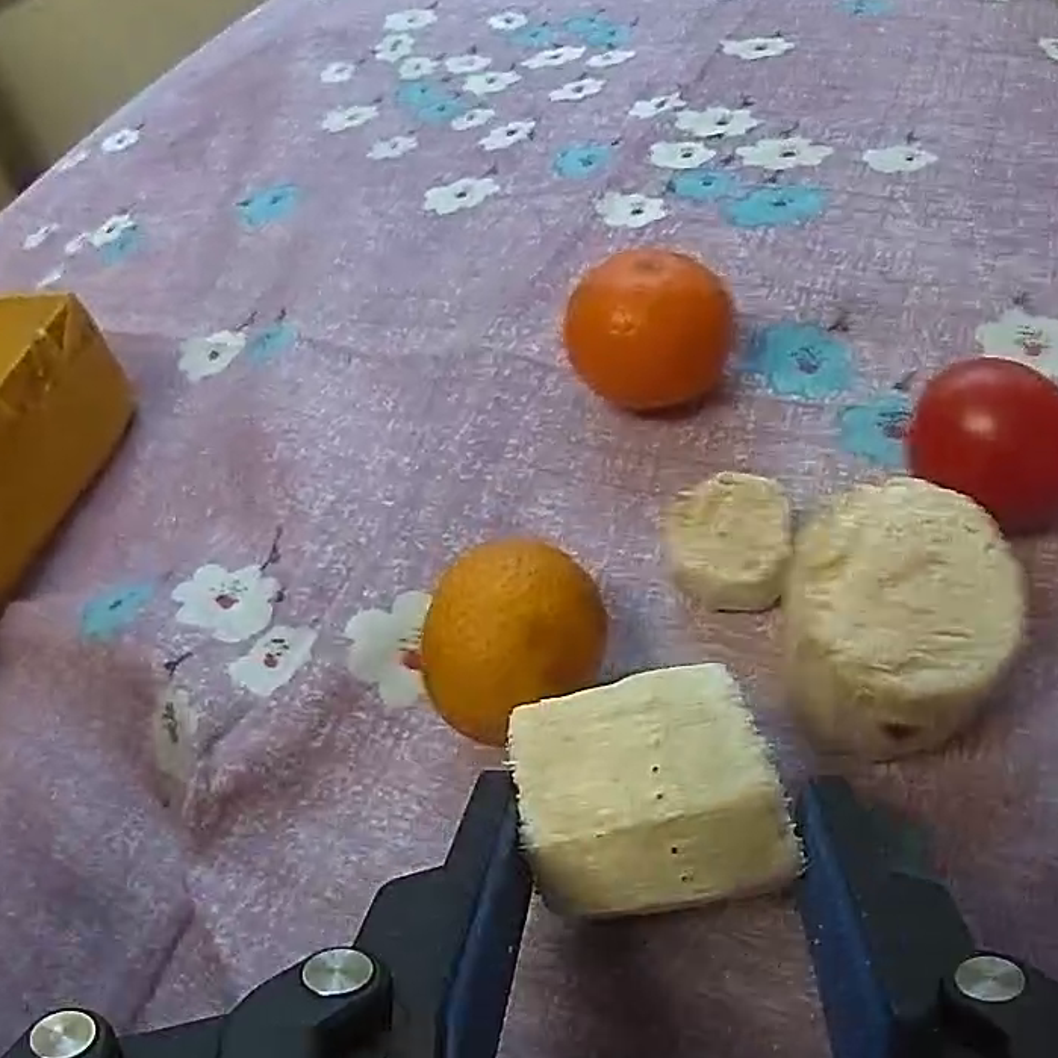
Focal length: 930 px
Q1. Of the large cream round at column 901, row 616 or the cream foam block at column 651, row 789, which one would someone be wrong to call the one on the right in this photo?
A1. the cream foam block

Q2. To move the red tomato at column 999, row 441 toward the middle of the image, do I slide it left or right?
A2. left

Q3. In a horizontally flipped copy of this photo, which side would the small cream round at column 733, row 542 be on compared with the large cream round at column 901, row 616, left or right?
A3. right

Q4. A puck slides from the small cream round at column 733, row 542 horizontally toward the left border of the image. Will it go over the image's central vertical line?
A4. yes

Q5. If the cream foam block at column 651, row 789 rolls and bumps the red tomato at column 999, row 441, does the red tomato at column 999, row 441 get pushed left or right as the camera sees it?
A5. right

